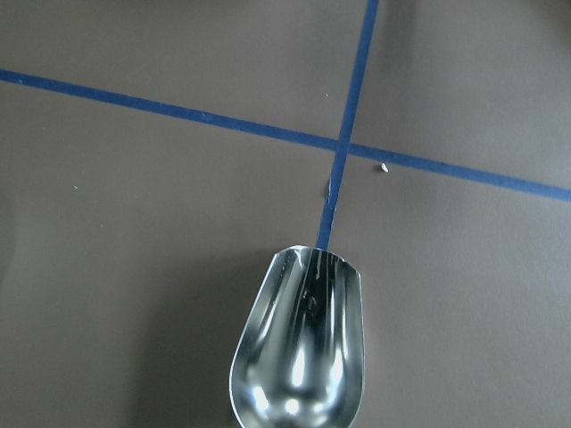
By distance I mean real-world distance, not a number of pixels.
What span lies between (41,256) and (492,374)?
0.387 metres

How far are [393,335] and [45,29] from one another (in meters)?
0.403

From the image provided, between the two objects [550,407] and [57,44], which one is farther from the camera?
[57,44]

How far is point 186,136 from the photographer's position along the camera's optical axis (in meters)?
0.357

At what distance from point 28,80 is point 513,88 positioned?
0.425 meters

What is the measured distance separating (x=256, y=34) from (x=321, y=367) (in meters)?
0.287

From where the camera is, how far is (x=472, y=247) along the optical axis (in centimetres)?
34.7

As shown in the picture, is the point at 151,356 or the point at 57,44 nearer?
the point at 151,356

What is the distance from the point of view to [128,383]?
337mm

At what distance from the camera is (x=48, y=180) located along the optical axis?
1.159 feet

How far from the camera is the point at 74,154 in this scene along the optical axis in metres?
0.355

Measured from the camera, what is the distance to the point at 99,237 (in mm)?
348

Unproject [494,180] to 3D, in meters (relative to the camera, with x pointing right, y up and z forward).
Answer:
(0.177, 0.027, 0.352)

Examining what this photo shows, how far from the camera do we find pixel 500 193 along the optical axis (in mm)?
351

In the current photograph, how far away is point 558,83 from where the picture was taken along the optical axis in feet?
1.181

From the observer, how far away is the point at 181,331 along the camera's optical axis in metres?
0.341

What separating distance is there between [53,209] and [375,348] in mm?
295

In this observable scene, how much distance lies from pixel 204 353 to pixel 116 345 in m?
0.073

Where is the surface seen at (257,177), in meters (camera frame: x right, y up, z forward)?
(-0.025, 0.030, 0.353)

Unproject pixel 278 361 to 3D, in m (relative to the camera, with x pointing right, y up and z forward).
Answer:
(-0.006, -0.114, 0.316)

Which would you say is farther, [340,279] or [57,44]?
[57,44]
